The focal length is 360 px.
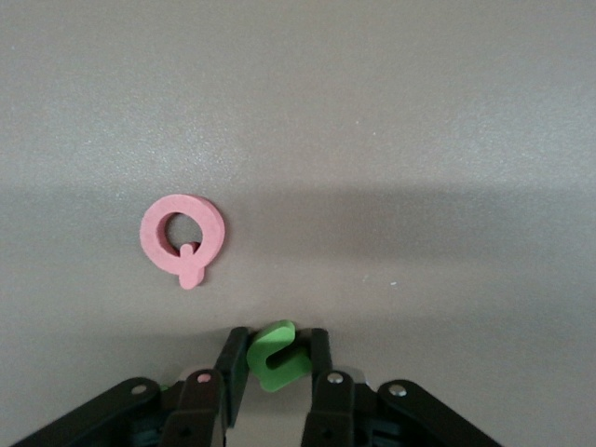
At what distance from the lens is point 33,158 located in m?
0.151

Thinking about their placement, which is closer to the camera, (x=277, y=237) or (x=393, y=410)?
(x=393, y=410)

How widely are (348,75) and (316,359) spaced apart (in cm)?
11.3

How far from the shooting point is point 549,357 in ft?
0.523

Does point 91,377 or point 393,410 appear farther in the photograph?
point 91,377

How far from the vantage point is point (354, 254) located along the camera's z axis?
155mm

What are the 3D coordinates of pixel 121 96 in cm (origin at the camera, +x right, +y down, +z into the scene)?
(-7.4, -5.4, 14.8)

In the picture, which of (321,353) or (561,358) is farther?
(561,358)

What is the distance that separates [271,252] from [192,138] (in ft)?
0.191

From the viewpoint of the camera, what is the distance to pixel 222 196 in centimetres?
15.2

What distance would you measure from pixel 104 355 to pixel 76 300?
0.027 metres

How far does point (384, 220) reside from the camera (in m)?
0.153

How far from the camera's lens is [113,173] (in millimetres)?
151

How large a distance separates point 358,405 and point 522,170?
0.117m

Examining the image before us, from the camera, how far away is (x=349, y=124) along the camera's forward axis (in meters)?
0.149

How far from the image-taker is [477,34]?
0.145 metres

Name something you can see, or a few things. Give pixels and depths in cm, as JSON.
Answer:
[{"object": "green letter", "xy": [264, 357], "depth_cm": 14.7}]

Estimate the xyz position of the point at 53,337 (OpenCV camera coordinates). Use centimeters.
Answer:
(-11.0, 4.9, 15.9)
